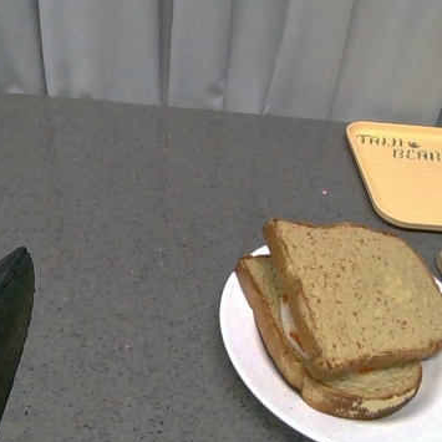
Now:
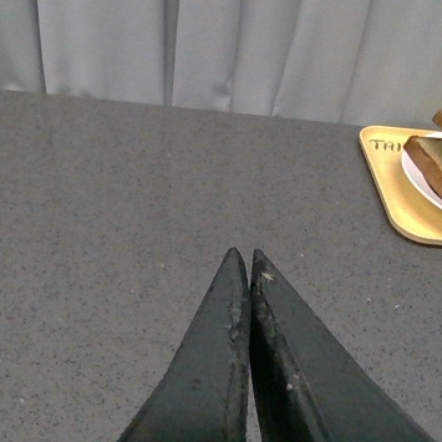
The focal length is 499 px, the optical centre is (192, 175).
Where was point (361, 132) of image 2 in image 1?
[348, 128]
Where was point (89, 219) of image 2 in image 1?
[90, 210]
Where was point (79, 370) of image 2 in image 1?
[84, 342]
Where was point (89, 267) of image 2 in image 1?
[91, 252]
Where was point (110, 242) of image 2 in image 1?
[110, 229]
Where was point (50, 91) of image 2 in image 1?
[51, 93]
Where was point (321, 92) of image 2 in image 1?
[310, 90]
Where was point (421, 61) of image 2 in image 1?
[403, 59]
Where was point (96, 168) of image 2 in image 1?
[96, 163]
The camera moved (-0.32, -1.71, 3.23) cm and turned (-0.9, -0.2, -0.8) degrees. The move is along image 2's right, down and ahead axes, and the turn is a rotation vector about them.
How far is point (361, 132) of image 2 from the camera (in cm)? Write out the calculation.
In image 1: (348, 128)
Lens distortion: small
With the camera's turn undone = (348, 128) rotated by (0.9, 0.2, 0.8) degrees = (351, 122)
Parallax in x = 351 - 361 = -10 px
Pixels from centre = 351 - 192 = 159 px
Depth = (focal length · move right - pixels from centre · move ahead) / parallax = (499 · (-0.32) - 159 · 3.23) / (-10) = (-159.68 - 513.57) / (-10) = -673.25 / (-10) = 67.3 cm
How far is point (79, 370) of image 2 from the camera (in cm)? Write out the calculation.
In image 1: (84, 342)
Lens distortion: small
With the camera's turn undone = (84, 342) rotated by (0.9, 0.2, 0.8) degrees = (84, 332)
Parallax in y = 332 - 370 = -38 px
Pixels from centre = 332 - 175 = 157 px
Depth = (focal length · move down - pixels from centre · move ahead) / parallax = (499 · (-1.71) - 157 · 3.23) / (-38) = (-853.29 - 507.11) / (-38) = -1360.4 / (-38) = 35.8 cm
